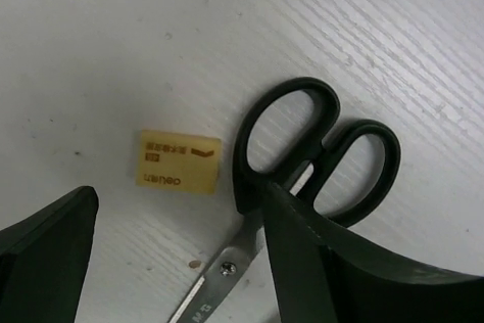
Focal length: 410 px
> Check whether the black-handled scissors at <233, 260> sits less than 3 centimetres away from the jaw tips. Reply YES or NO.
NO
